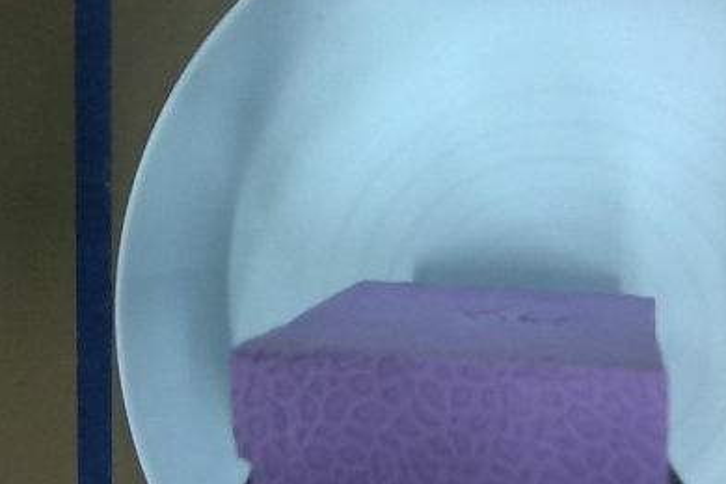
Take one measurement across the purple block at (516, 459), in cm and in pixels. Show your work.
Physical size: about 6.1 cm
Edge pixels: (248, 459), (665, 459)
Size in the image = 665 - 248 = 417 px
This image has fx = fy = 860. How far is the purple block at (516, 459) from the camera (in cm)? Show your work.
Depth = focal length * physical size / size in the image = 860 * 6.1 / 417 = 12.6 cm
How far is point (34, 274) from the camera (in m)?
0.225
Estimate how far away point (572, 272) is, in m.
0.191
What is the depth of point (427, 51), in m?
0.190
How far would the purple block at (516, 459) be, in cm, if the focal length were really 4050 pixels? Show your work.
Depth = focal length * physical size / size in the image = 4050 * 6.1 / 417 = 59.2 cm
